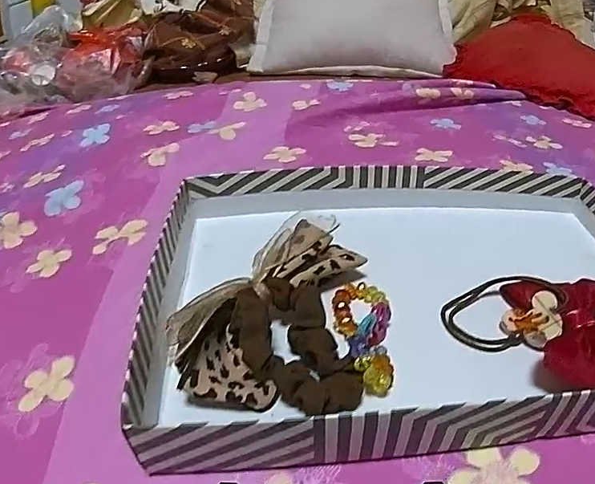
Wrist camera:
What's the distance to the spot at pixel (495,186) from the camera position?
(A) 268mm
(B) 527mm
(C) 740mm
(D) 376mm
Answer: D
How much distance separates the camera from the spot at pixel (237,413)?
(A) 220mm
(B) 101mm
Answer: A
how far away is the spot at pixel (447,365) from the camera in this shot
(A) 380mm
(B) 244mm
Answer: B
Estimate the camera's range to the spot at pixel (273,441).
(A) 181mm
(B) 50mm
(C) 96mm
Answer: A
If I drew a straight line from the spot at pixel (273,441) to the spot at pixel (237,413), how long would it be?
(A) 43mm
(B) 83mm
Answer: A
